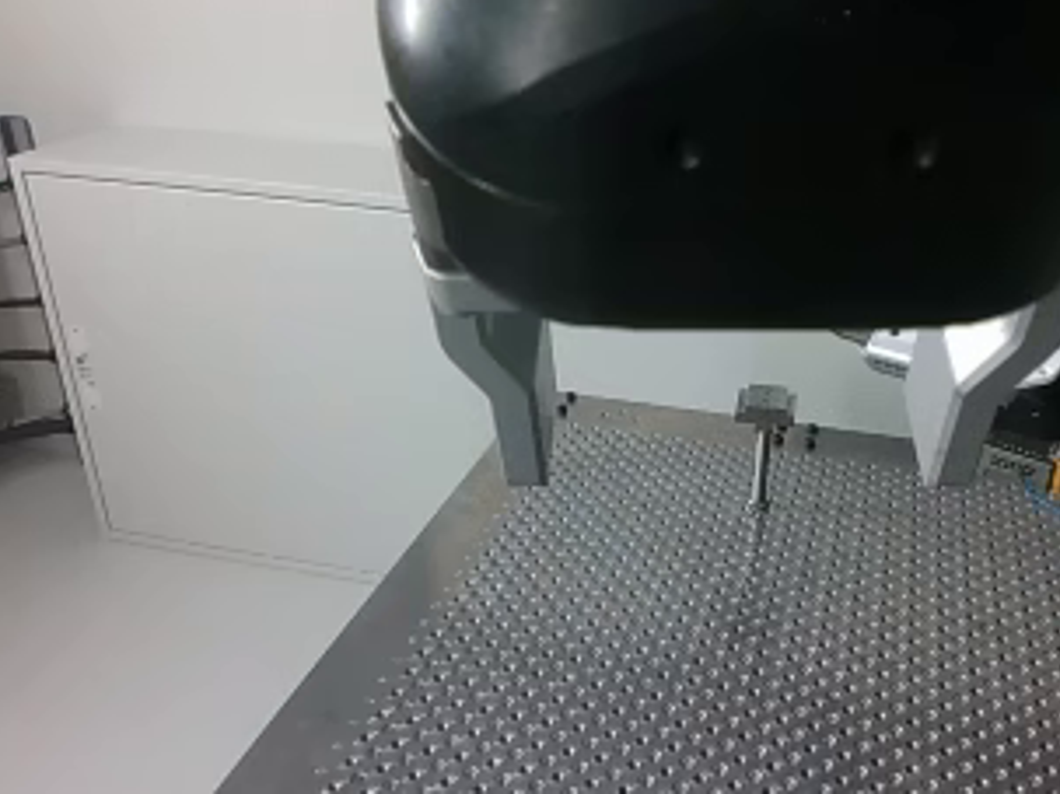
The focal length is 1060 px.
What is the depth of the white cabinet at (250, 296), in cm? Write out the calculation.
True size: about 76.5 cm
Edges: (208, 132), (320, 569)
Size in pixels = sqrt((320 - 208)^2 + (569 - 132)^2) = 451 px
Depth = focal length * true size / size in pixels = 1060 * 76.5 / 451 = 179.8 cm
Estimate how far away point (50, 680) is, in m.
1.659
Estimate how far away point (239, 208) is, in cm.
157.7
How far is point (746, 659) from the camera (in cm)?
71.6
